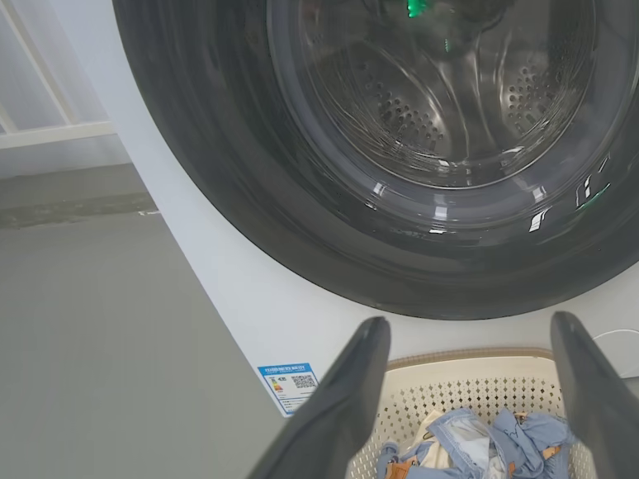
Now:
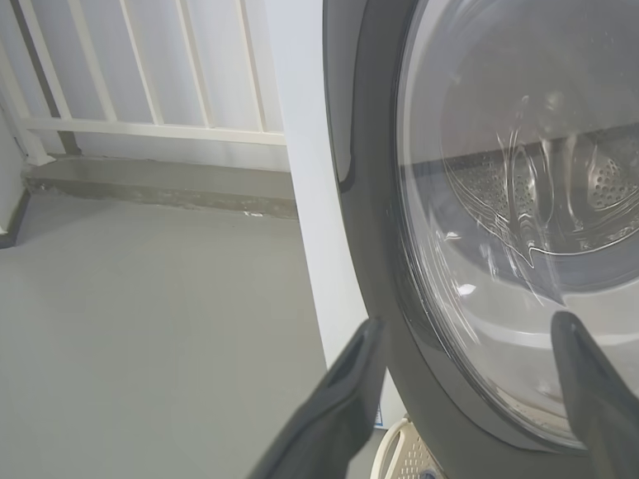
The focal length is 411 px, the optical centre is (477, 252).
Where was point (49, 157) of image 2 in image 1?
out of view
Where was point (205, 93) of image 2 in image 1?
[55, 85]
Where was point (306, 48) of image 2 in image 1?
out of view
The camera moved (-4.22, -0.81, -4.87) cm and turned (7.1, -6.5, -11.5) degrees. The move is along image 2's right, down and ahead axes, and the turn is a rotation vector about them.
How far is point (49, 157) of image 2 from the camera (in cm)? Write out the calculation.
Same point in image 1: out of view, so can't triangulate
Depth by eye ≈ 141.8 cm
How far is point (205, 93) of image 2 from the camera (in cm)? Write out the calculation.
Same point in image 1: (55, 85)
Lens distortion: too large to triangulate
Depth by eye ≈ 118.5 cm
